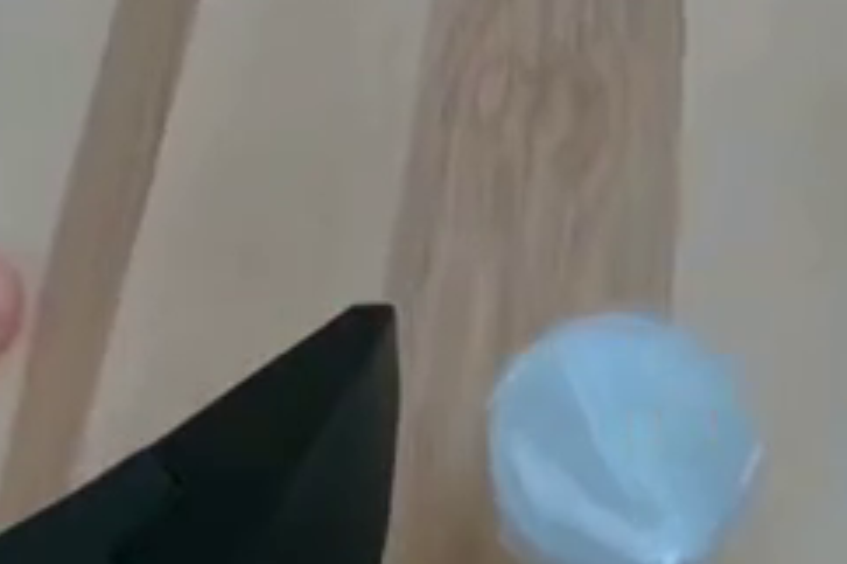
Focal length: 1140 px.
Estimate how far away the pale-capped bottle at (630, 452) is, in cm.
10.3
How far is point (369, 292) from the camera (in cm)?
18.4
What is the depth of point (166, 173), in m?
0.20
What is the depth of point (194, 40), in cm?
20.7
